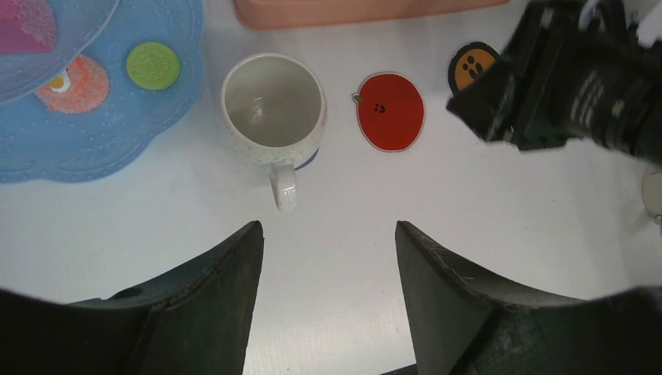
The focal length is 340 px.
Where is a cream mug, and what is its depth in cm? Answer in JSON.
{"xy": [272, 93], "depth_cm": 31.7}
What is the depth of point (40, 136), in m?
0.289
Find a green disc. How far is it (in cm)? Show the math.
Pixel: (152, 62)
Edges: (126, 66), (179, 66)
Span in the image = 179 - 126 = 53 px
True span ≈ 4.6 cm
Distance from the camera = focal length · true span / span in the image = 340 · 4.6 / 53 = 29.5 cm
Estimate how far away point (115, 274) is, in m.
0.300
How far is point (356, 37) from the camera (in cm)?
36.7
